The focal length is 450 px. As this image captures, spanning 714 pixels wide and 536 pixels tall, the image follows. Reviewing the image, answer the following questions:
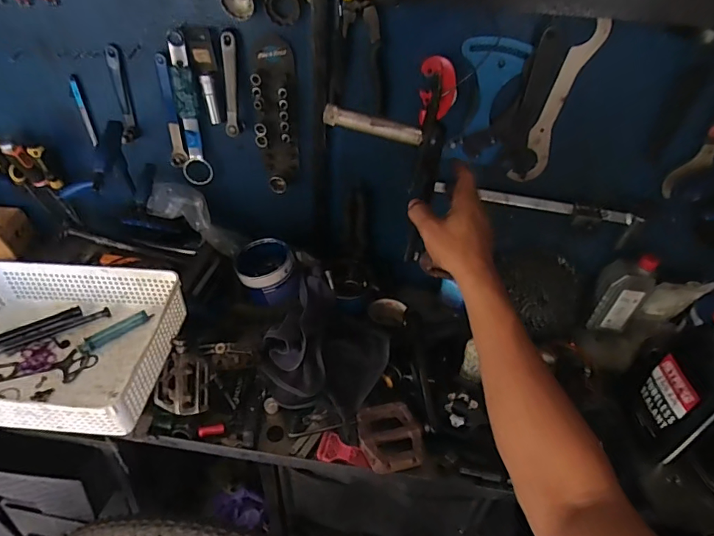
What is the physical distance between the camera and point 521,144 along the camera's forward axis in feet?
2.447

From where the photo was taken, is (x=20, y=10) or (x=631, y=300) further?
(x=631, y=300)

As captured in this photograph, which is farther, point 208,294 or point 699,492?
point 208,294

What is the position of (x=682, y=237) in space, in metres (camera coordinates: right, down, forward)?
(0.574, -0.054, 0.798)

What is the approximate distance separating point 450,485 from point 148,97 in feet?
2.666

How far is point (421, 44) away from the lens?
0.666 m

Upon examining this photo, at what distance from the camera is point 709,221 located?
762mm

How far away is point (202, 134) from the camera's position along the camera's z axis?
808mm

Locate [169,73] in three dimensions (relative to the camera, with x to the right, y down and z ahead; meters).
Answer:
(-0.306, -0.318, 0.740)

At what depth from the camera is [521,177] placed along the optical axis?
781 mm

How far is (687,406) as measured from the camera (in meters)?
0.652

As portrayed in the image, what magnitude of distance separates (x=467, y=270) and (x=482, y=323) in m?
0.058

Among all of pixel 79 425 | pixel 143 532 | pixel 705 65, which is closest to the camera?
pixel 79 425

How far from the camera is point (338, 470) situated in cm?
68.0

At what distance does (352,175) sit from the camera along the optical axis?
0.831 metres

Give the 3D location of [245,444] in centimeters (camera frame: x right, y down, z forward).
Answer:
(-16.8, 26.6, 68.3)

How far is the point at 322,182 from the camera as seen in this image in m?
0.856

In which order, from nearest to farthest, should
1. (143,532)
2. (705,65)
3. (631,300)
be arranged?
(705,65) < (143,532) < (631,300)

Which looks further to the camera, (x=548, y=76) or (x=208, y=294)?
(x=208, y=294)

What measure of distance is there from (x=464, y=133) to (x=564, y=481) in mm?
539

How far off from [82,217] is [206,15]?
0.534 m

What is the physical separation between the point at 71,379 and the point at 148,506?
474 mm

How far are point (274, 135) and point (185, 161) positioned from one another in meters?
0.182
